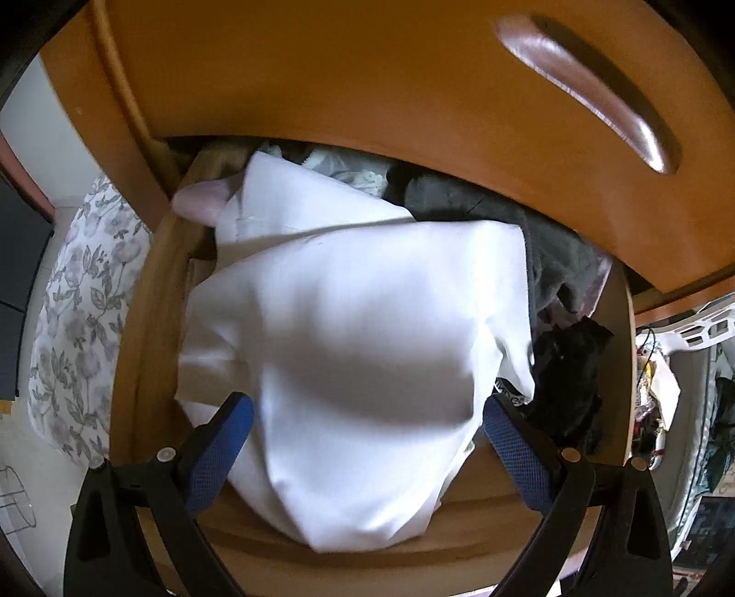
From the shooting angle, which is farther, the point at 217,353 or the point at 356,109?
the point at 217,353

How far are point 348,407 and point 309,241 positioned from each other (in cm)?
6.4

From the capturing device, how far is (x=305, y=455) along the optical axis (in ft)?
0.32

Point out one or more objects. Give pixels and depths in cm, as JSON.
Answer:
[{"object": "grey garment", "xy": [542, 239], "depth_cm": 14.4}, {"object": "white garment", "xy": [349, 331], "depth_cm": 10.3}]

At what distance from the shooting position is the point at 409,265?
0.11 m

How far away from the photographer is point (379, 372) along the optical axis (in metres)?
0.10

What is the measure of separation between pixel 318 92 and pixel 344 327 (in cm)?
8.7

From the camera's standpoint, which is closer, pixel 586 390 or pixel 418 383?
pixel 418 383

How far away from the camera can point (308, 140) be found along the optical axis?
99mm

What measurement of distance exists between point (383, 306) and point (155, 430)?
5.45 inches

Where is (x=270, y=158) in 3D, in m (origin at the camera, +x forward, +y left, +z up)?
(0.107, 0.043, 0.070)

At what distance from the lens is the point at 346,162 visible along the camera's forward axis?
0.484ft

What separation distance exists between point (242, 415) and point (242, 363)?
2.4cm

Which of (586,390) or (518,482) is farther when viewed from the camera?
(586,390)

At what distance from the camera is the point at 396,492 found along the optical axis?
98mm

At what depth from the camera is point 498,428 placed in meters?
0.09

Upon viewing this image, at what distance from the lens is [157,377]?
11.9 centimetres

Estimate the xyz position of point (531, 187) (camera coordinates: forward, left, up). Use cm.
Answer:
(10.1, -7.4, 5.7)
